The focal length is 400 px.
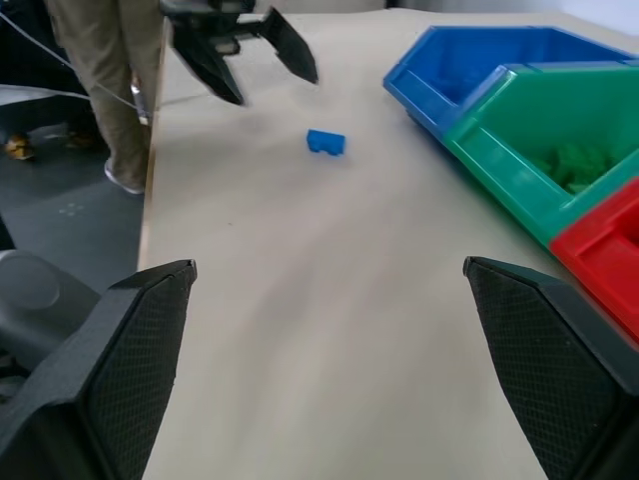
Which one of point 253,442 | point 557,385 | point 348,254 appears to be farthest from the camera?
point 348,254

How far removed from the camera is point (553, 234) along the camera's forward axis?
20.8cm

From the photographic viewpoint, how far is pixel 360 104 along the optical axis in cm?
39.2

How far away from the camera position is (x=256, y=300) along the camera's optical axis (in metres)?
0.201

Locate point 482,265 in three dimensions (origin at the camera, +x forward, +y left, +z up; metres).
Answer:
(0.095, -0.041, -0.007)

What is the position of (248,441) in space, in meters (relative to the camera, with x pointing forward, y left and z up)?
(0.147, 0.024, -0.077)

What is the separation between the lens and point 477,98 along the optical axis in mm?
277

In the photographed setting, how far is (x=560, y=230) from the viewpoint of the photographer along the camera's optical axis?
0.207 metres

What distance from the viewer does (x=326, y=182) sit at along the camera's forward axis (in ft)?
0.940

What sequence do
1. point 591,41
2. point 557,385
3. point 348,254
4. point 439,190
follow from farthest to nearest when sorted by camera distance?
point 591,41, point 439,190, point 348,254, point 557,385

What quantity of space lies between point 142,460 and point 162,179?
0.236 m

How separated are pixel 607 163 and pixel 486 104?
0.105 meters

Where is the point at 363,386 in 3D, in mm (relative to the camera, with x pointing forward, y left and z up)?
(167, -22, -64)

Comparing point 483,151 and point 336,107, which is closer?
point 483,151

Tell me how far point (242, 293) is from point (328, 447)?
0.087 metres

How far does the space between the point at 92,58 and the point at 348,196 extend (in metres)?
1.044

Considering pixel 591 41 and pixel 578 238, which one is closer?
pixel 578 238

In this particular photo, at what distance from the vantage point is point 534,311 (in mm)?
73

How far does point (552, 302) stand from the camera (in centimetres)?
7.0

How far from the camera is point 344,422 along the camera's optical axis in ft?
0.507

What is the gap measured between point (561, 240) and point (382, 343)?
108 millimetres

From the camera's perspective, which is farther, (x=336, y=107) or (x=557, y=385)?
(x=336, y=107)

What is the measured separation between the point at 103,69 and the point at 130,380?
119.8cm
